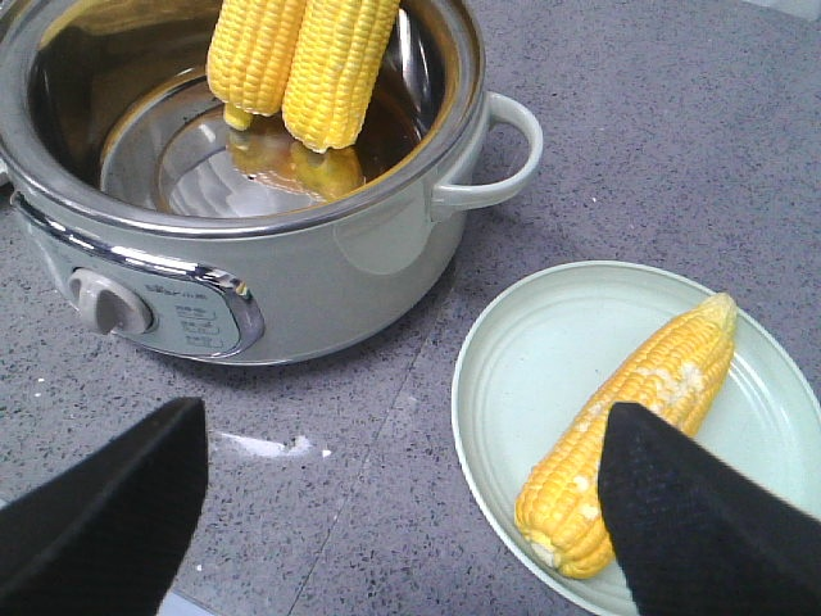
Operator: In the wrist cam, what up/down offset separates the end effector's pointing axis from the corn at (347, 32)?
Robot: 7.6 cm up.
Operator: Along the gripper's forward direction, how far do the fingertips have left to the corn at (347, 32)?
Robot: Roughly 26.0 cm.
Operator: Project the fingertip-to-light green plate vector onto the approach axis: how long is it?
Robot: Roughly 23.6 cm.
